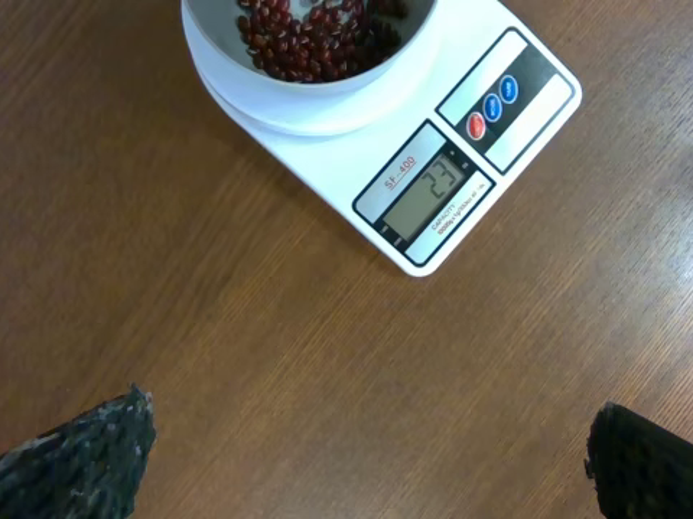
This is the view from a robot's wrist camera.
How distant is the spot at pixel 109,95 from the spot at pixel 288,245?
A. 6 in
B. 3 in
A.
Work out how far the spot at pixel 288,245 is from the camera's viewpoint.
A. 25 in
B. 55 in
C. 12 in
C.
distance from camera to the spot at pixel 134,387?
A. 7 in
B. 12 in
B.
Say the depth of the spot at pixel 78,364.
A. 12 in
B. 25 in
A.
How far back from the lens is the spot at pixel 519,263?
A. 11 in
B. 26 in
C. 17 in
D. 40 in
A.
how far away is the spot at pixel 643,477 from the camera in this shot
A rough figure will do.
3 in.
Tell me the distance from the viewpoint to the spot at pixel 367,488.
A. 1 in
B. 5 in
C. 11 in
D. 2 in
C.
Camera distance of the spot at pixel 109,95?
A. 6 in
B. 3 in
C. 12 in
C.
